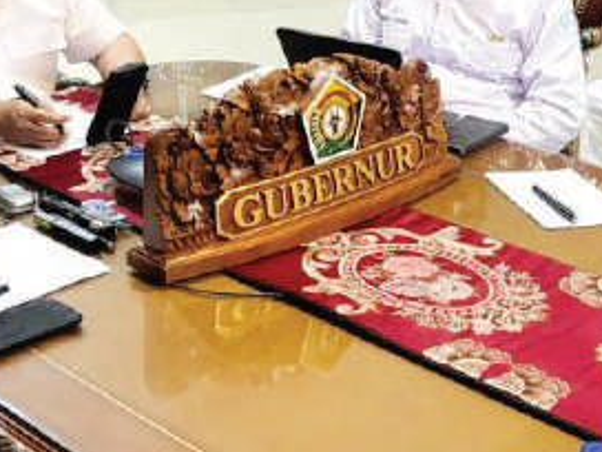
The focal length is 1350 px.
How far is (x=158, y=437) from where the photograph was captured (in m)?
1.35

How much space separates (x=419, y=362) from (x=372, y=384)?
76 mm

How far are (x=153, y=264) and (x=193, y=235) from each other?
0.06 m

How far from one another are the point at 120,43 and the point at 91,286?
1.24 m

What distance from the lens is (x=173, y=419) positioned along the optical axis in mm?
1382

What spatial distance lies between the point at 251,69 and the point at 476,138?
63cm

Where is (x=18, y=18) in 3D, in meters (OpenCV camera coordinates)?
(-0.58, -0.42, 2.72)

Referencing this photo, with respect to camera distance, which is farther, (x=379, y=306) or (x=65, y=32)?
(x=65, y=32)

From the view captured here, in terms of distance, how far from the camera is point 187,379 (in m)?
1.47

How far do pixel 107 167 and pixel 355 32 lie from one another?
1.02 metres

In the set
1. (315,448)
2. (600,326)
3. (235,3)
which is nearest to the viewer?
(315,448)

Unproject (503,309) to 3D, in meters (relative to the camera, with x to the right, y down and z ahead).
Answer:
(0.24, 0.10, 1.64)

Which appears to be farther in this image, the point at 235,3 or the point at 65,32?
the point at 235,3

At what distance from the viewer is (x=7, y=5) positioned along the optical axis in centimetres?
269

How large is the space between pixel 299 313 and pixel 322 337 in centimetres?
7

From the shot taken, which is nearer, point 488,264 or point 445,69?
point 488,264

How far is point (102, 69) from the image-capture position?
2.86 m

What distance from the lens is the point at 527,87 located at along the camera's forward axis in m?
2.71

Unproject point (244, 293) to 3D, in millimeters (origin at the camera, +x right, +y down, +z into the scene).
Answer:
(-71, 83, 1685)

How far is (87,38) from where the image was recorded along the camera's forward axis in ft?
9.30

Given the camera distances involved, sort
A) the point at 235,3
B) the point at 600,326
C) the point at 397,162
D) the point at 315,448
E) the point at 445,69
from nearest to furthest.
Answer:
1. the point at 315,448
2. the point at 600,326
3. the point at 397,162
4. the point at 445,69
5. the point at 235,3

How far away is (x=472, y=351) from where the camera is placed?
1530 millimetres

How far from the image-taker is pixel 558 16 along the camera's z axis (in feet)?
8.73
